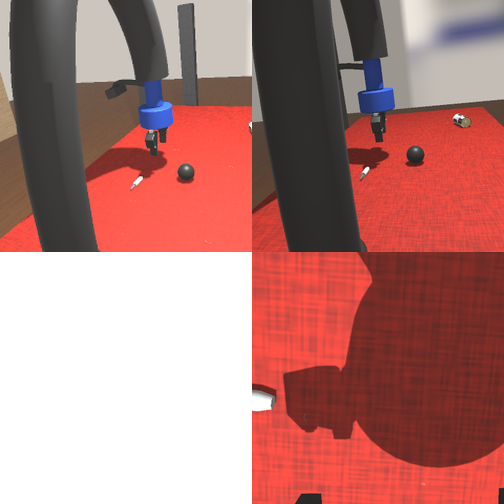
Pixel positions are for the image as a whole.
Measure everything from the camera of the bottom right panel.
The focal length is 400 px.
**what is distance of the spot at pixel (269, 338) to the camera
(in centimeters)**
Approximately 20.2 centimeters.

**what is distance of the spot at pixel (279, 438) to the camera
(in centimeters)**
Approximately 21.6 centimeters.

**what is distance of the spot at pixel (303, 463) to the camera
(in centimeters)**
Approximately 21.9 centimeters.

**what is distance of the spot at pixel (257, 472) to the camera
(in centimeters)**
Approximately 22.3 centimeters.

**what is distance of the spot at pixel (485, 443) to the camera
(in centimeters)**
Approximately 20.8 centimeters.

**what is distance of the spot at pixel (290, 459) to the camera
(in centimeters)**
Approximately 21.9 centimeters.

